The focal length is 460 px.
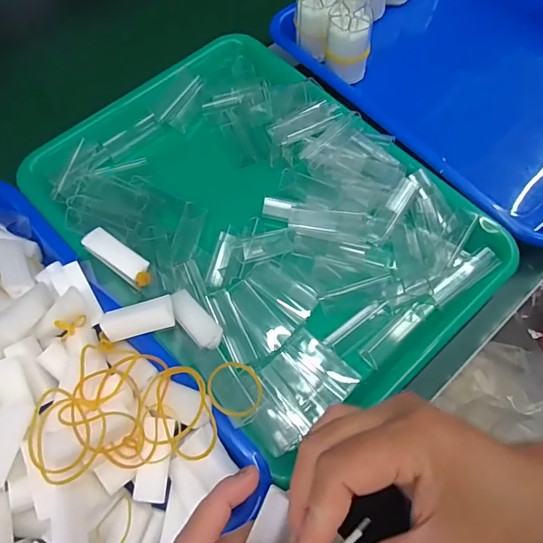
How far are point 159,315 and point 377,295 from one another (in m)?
0.16

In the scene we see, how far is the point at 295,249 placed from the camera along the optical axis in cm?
34.9

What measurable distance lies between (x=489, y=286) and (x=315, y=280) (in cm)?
12.6

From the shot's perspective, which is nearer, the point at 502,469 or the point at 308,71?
the point at 502,469

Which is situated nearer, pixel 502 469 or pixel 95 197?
pixel 502 469

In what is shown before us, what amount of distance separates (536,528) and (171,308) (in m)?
0.22

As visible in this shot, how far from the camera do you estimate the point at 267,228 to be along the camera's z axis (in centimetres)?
37.1

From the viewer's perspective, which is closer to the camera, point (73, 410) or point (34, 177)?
point (73, 410)

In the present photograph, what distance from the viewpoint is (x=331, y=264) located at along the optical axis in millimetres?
345

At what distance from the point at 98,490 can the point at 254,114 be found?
1.048 ft

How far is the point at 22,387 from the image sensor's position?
28.9 cm

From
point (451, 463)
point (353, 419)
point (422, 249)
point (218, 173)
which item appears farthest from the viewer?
point (218, 173)

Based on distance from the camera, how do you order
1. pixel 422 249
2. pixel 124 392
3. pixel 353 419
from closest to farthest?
pixel 353 419 → pixel 124 392 → pixel 422 249

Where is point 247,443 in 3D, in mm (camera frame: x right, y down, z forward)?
(-14, 106, 280)

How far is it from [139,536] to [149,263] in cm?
17.1

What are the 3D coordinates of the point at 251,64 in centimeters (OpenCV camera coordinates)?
(-1.8, -19.3, 42.5)

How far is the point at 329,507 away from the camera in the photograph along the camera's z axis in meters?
0.18

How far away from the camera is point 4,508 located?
10.24 inches

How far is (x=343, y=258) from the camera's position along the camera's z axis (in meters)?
0.35

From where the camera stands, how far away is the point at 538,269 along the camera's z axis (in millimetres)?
355

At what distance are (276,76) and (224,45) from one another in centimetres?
5.7

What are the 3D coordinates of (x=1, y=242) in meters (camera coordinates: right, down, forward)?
(-0.198, -0.022, 0.334)

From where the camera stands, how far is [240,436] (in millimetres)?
280
